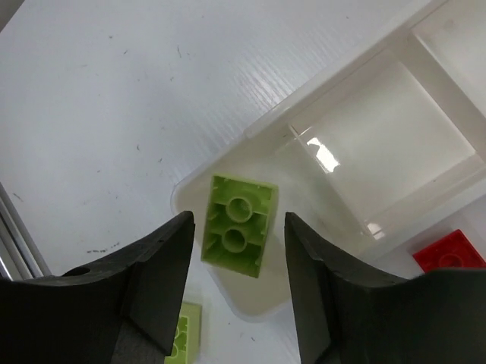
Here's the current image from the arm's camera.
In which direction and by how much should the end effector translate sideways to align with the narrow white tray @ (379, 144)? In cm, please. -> 9.5 centimeters right, approximately.
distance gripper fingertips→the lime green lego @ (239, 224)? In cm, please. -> 1.6 centimeters, roughly.
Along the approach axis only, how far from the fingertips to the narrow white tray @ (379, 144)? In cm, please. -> Estimated 7.1 centimeters.
